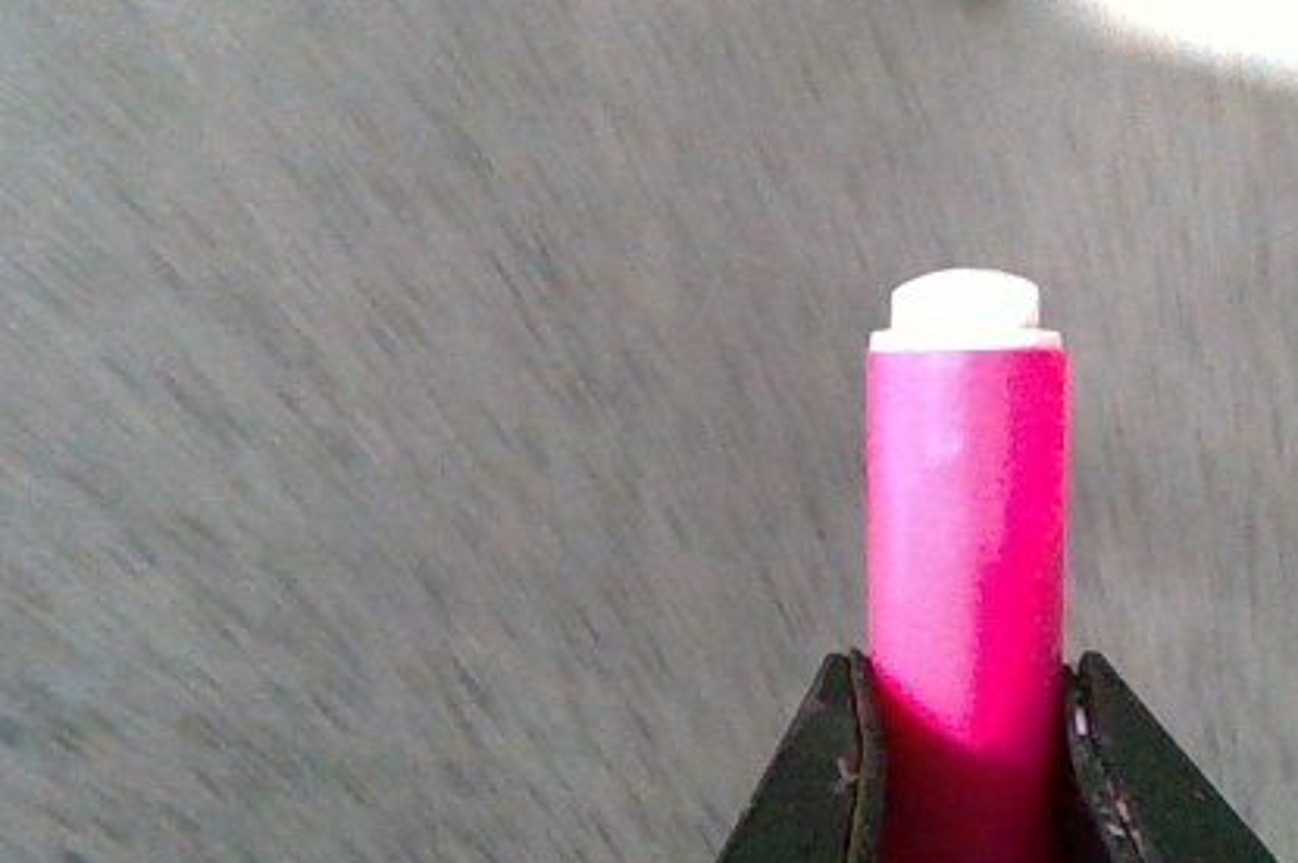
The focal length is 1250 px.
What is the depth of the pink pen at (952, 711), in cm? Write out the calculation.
Real size: about 1.2 cm
Edge pixels: (882, 710), (1054, 714)
Size in the image = sqrt((1054 - 882)^2 + (714 - 710)^2) = 172 px
Depth = focal length * real size / size in the image = 1250 * 1.2 / 172 = 8.7 cm
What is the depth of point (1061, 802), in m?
0.084
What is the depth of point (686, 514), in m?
0.189
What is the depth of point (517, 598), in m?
0.182
